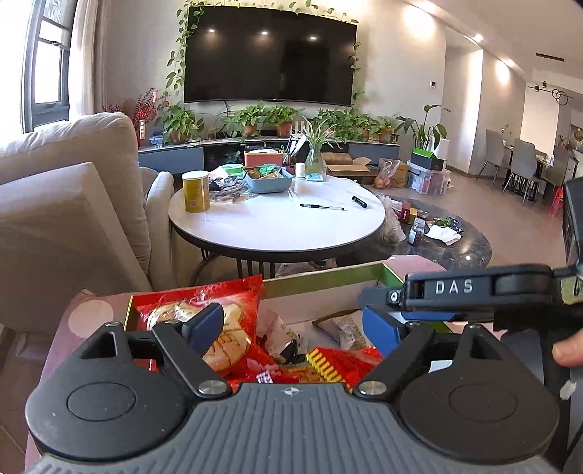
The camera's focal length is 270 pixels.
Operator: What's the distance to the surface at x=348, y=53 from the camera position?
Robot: roughly 220 cm
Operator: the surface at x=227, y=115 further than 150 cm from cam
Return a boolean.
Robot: true
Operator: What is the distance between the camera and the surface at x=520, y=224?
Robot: roughly 230 cm
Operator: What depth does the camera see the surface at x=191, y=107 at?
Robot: roughly 205 cm
